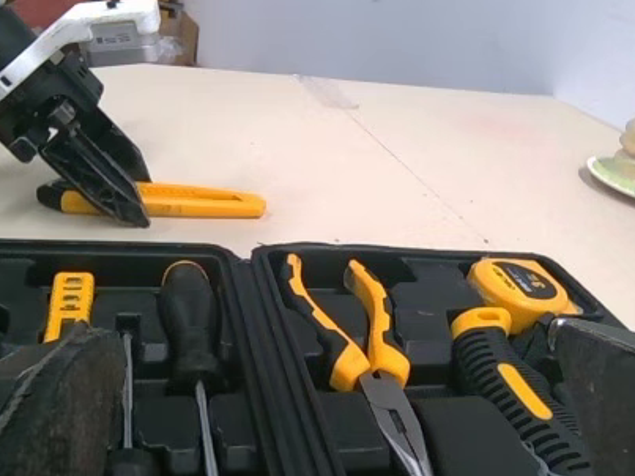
Looking through the camera, point (245, 443) is about 21.1 centimetres away.
Between point (0, 295) and point (386, 457), the one closer to the camera is point (386, 457).
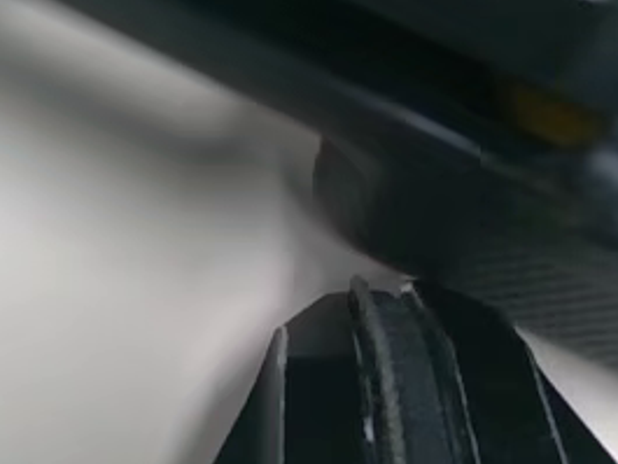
Looking through the camera, point (87, 220) is about 9.8 centimetres away.
